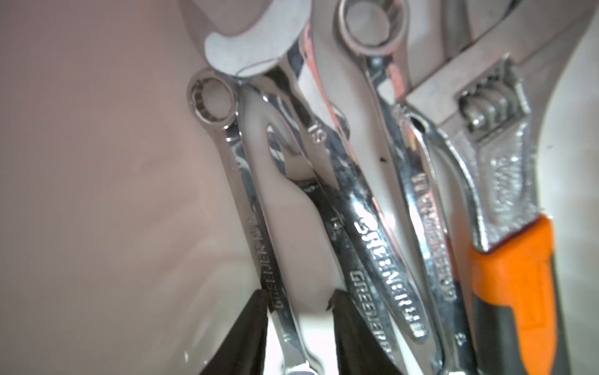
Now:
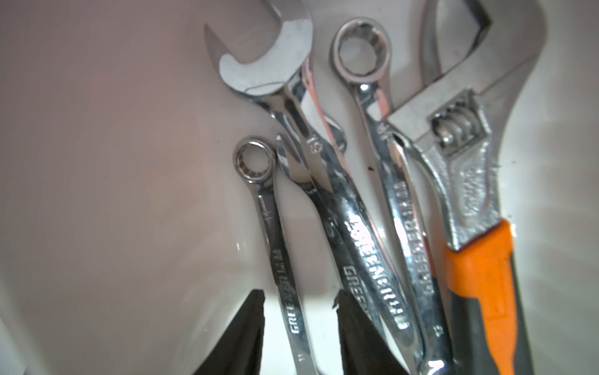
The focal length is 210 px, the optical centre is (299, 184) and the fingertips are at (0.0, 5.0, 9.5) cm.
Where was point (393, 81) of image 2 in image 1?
[410, 53]
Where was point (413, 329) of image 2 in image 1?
[431, 337]
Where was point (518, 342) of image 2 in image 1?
[556, 354]
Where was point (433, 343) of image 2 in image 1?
[454, 352]
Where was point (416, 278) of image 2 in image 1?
[437, 283]
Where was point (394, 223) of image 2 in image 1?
[412, 222]
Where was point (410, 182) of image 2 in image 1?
[430, 174]
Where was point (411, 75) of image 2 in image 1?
[429, 46]
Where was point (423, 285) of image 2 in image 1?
[445, 290]
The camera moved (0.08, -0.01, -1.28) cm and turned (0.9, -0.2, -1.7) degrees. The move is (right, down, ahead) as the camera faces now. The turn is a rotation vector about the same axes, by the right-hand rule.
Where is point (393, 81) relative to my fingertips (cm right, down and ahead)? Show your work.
Match in image 1: (410, 53)
Lens distortion: small
Corrected for the turn = (410, 53) rotated by (-0.9, 0.2, 1.7) degrees = (414, 61)
Shift in x = 414 - 393 = 21 px
Pixels from centre = 414 - 299 = 115 px
Depth = (focal length · move right - pixels from centre · move ahead) / shift = (210 · 0.08 - 115 · (-1.28)) / 21 = (16.8 - (-147.2)) / 21 = 164 / 21 = 7.8 cm
Right of the camera ≈ 3.5 cm
Down from the camera ≈ -3.6 cm
Offset = (right, down, depth) - fingertips = (3.5, -3.6, 7.8) - (0.0, 5.0, 9.5) = (3.5, -8.6, -1.7) cm
Between the fingers? no
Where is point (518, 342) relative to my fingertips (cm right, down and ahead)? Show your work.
Match in image 1: (556, 354)
Lens distortion: small
Corrected for the turn = (556, 354) rotated by (-0.9, 0.2, 1.7) degrees = (556, 368)
Shift in x = 556 - 518 = 38 px
Pixels from centre = 556 - 299 = 257 px
Depth = (focal length · move right - pixels from centre · move ahead) / shift = (210 · 0.08 - 257 · (-1.28)) / 38 = (16.8 - (-328.96)) / 38 = 345.76 / 38 = 9.1 cm
Right of the camera ≈ 9.5 cm
Down from the camera ≈ 6.4 cm
Offset = (right, down, depth) - fingertips = (9.5, 6.4, 9.1) - (0.0, 5.0, 9.5) = (9.5, 1.4, -0.4) cm
Between the fingers? no
